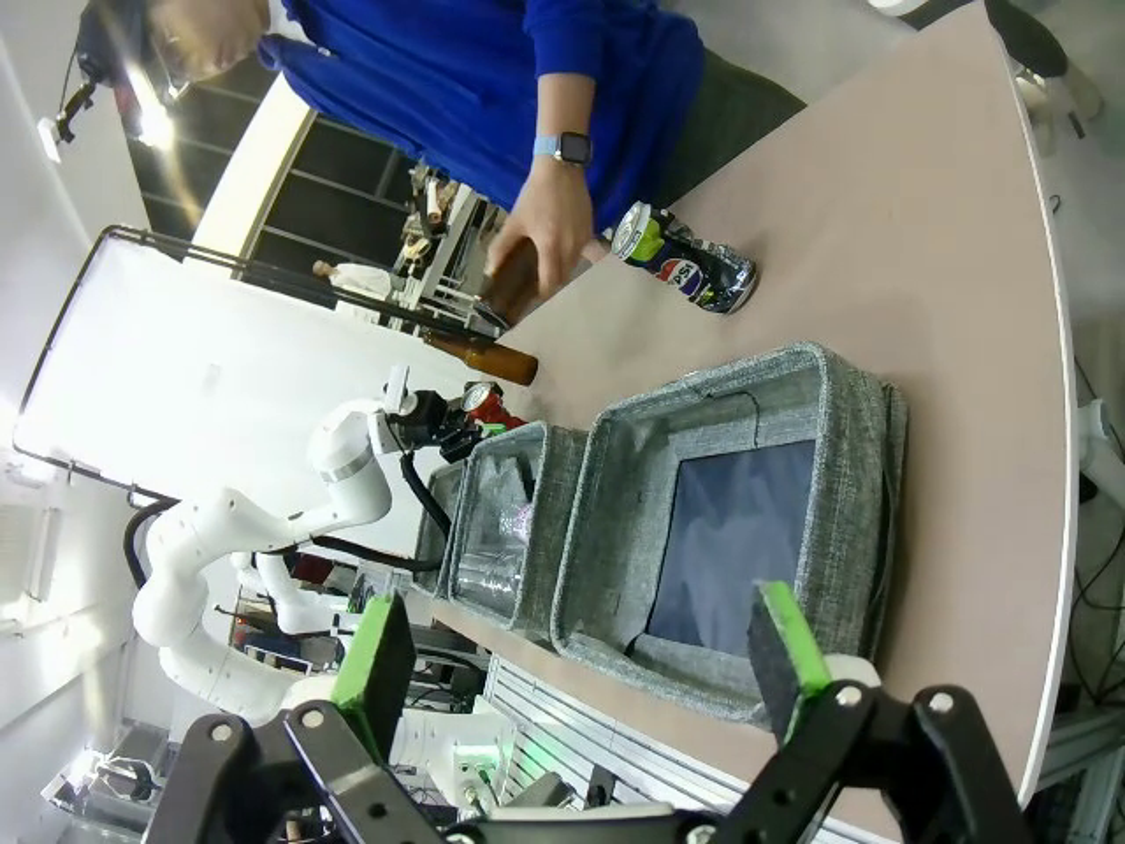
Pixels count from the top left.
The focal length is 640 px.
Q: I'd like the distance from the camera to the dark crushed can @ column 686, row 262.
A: 54.1 cm
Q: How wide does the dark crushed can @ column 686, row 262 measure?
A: 4.8 cm
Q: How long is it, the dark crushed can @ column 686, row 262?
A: 13.4 cm
